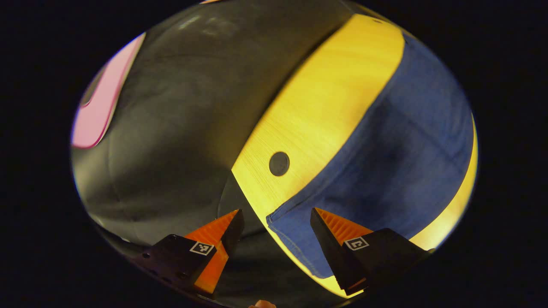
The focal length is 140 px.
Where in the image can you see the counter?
[325,107]

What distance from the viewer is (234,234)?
0.111 m

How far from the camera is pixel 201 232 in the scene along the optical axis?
0.086 m

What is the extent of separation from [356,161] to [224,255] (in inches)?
7.22

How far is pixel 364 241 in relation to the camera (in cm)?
5.9

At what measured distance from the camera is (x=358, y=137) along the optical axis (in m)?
0.154

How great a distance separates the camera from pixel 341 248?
2.42 inches

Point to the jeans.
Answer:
[406, 145]

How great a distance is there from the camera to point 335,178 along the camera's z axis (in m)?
0.170

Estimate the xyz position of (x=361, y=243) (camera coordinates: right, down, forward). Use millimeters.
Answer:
(57, 64, 57)

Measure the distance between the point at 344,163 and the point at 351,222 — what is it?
9.2 centimetres

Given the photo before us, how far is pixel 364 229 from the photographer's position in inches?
3.10

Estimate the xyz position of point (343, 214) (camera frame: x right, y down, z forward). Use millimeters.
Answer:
(95, 89, 152)

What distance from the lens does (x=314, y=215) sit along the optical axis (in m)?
0.129

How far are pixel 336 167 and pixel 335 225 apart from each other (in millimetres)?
95
